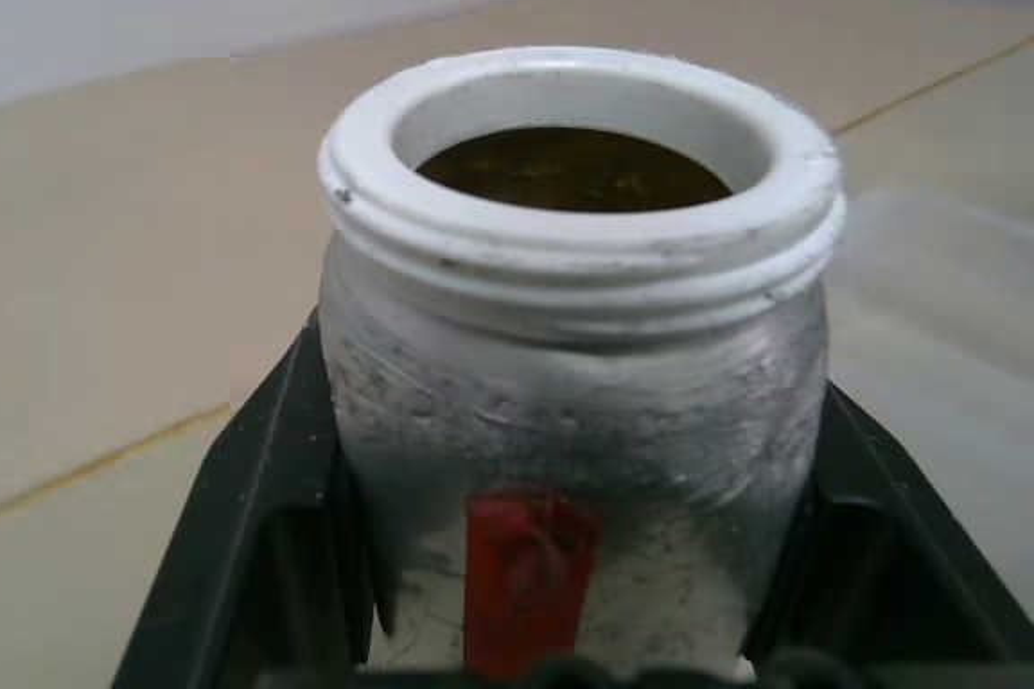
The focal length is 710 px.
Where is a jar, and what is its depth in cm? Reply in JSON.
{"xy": [625, 361], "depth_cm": 5.2}
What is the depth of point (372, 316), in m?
0.056
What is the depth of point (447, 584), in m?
0.063
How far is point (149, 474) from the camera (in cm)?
19.8
